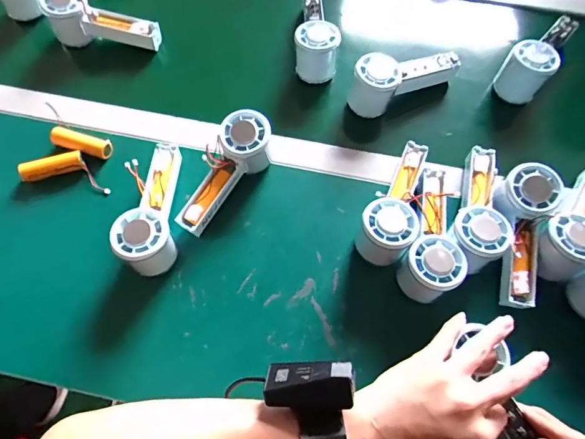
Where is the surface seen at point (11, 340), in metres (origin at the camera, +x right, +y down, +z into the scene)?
(-0.292, 0.126, 0.429)

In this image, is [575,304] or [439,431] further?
[575,304]

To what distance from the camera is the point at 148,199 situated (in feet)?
1.465

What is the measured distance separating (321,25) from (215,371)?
1.439 feet

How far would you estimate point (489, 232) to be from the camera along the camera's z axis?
0.422 metres

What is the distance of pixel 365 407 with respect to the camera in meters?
0.332

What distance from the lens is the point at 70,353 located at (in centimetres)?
43.6

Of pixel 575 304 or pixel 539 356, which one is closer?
pixel 539 356

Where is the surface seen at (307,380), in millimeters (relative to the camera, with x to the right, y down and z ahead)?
(12, 122, 312)

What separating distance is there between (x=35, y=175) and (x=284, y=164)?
296 millimetres

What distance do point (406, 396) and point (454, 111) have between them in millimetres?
421

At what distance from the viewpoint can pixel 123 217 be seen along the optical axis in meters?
0.427

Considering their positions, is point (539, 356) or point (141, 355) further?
point (141, 355)

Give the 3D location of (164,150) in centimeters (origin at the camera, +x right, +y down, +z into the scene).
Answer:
(-15.3, -8.2, 49.1)

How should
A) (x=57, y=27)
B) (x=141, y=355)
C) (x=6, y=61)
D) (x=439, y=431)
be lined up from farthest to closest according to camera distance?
(x=6, y=61) > (x=57, y=27) > (x=141, y=355) > (x=439, y=431)

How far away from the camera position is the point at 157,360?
1.434ft

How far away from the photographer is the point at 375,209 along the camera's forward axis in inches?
17.11

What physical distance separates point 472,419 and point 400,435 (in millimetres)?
55

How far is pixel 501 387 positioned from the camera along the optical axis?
12.59 inches

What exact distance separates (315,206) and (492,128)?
0.308 m

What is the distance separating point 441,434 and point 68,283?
0.403 meters

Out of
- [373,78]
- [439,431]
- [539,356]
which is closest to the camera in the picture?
[439,431]

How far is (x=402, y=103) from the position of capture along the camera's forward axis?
58.6cm
